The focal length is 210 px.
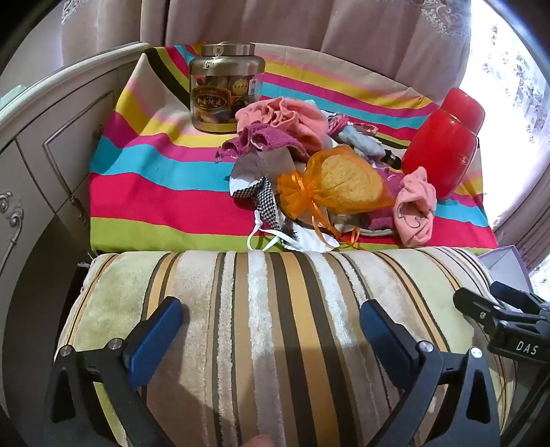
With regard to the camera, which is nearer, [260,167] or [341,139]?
[260,167]

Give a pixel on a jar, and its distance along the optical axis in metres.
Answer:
(225, 89), 0.279 metres

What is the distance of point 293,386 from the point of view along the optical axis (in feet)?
0.272

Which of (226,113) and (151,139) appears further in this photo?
(226,113)

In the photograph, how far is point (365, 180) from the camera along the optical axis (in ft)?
0.753

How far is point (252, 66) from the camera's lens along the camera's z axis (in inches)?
10.34

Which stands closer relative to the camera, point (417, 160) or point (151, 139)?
point (151, 139)

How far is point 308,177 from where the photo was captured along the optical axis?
214 mm

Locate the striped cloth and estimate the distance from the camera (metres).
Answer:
[154, 179], 0.241 metres

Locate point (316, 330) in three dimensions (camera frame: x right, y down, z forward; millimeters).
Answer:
(25, 51, 106)

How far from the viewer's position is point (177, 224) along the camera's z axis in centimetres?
21.7

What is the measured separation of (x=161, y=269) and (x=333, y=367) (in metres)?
0.126

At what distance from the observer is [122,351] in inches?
2.37

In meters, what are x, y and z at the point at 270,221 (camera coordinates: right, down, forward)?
(-0.001, -0.015, 0.215)

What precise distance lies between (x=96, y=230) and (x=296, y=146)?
0.255 m

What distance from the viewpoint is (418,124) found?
52.4cm

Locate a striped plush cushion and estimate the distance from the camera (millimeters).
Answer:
(275, 292), 124 millimeters

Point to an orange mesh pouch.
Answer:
[340,182]

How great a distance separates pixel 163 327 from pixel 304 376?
73mm

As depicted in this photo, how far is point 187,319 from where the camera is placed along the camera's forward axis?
0.108 metres

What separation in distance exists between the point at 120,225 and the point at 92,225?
48 mm
